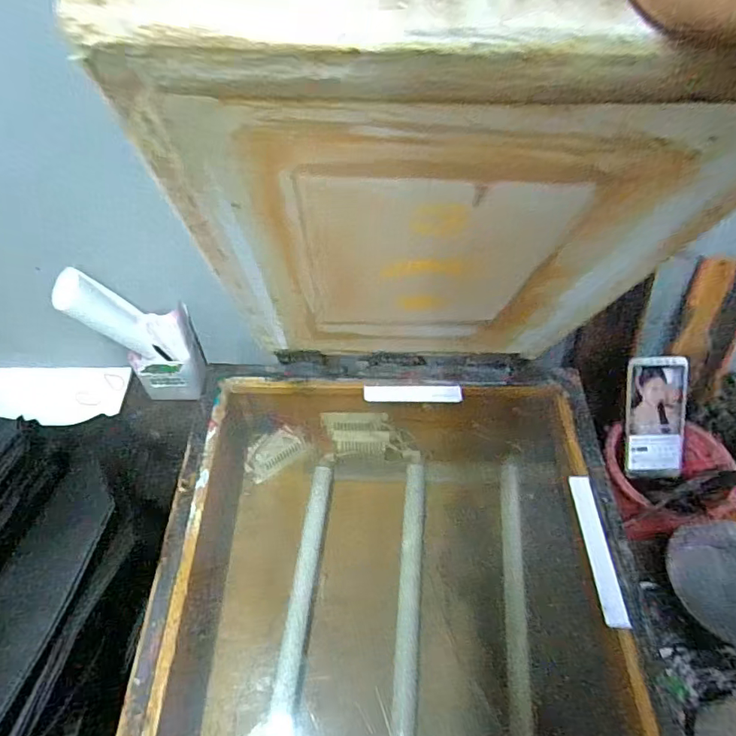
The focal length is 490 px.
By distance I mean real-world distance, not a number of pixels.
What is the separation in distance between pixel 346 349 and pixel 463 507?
26.6 cm

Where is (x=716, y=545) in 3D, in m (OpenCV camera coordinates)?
(0.447, 0.231, 0.623)

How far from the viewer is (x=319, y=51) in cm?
21.2

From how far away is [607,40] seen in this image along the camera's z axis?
210mm

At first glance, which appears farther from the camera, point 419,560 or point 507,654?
point 419,560

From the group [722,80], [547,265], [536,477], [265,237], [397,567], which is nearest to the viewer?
[722,80]

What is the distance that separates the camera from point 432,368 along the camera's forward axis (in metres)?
0.674

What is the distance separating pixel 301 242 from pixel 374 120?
0.127 meters

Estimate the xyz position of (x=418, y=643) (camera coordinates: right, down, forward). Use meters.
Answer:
(0.059, 0.321, 0.537)

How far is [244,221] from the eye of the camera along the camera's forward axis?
1.090ft

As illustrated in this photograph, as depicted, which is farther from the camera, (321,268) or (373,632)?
(373,632)

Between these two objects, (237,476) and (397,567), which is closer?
(397,567)

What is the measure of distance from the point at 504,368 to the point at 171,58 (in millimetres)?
541

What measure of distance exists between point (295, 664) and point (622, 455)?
488 mm

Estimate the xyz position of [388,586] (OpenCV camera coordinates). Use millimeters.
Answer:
(25, 269, 572)

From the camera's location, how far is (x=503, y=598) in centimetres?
55.8

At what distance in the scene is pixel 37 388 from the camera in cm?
81.4

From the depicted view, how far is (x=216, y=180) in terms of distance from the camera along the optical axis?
0.292m

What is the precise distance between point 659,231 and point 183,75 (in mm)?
304

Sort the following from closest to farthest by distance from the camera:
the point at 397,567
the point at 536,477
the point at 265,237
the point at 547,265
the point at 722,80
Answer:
1. the point at 722,80
2. the point at 265,237
3. the point at 547,265
4. the point at 397,567
5. the point at 536,477

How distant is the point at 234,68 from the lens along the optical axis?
0.219 meters

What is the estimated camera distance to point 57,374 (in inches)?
32.94

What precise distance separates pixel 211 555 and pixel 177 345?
0.324 m
